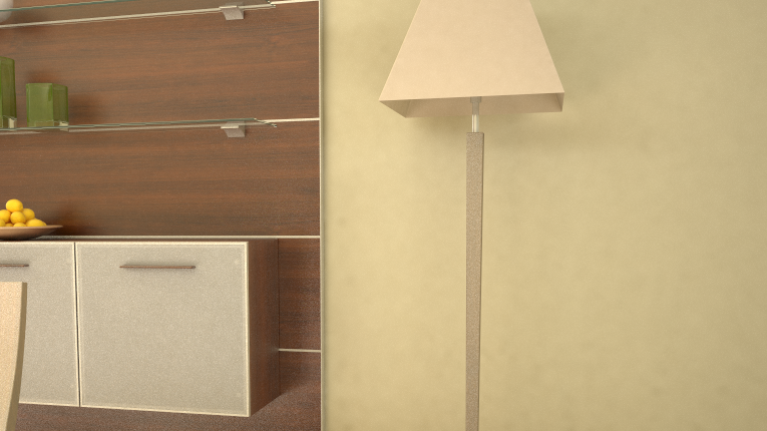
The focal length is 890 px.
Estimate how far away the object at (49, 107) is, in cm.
321.3
